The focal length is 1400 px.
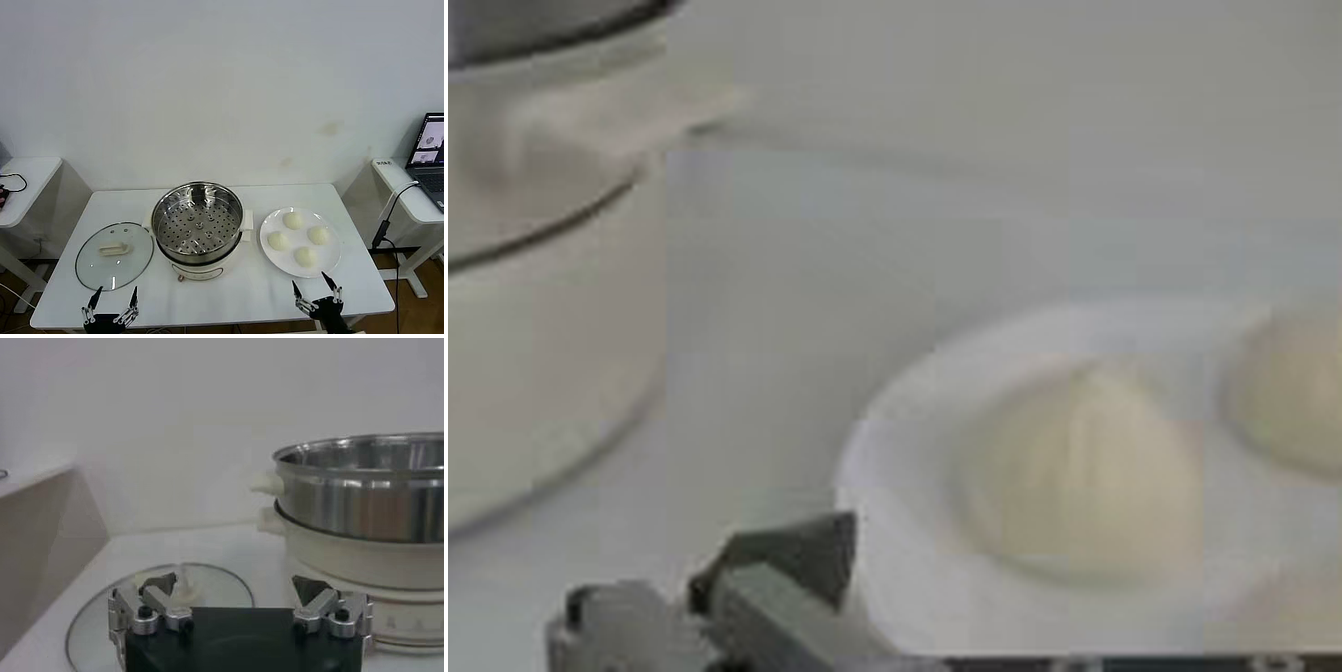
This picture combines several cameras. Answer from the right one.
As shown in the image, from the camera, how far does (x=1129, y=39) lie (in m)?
0.70

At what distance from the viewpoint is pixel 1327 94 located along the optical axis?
684 millimetres

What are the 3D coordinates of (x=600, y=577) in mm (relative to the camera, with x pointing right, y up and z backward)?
(-84, -69, -431)

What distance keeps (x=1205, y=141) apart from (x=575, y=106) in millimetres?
413

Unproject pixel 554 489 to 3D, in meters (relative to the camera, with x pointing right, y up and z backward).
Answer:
(-0.106, -0.048, -0.471)

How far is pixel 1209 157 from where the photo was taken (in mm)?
714

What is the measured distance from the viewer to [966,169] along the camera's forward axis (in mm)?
754

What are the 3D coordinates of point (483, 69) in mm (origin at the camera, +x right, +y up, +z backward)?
(-103, 69, -367)

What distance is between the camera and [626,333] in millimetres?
472

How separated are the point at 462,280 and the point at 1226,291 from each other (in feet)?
1.19

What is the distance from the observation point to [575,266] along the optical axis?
1.423 ft

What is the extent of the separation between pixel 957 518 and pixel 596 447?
0.12 m

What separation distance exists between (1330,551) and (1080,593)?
0.295 ft

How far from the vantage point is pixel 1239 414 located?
516 mm

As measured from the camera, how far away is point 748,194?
2.353 feet

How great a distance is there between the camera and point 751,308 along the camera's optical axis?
1.969ft
